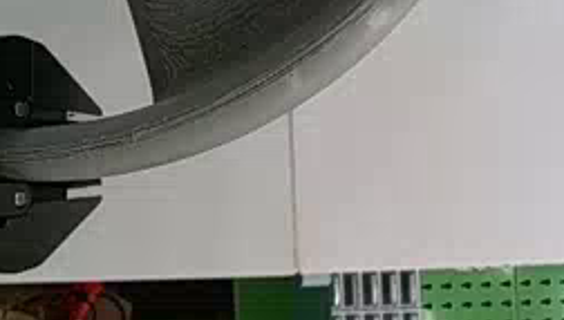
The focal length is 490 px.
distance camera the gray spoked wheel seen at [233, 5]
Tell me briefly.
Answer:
About 14.0cm.
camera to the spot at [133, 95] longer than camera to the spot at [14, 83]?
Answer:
yes
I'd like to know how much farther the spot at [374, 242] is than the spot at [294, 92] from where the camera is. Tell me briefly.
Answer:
About 21.9cm further away.
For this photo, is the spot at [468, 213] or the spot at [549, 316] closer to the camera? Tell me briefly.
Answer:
The spot at [468, 213].
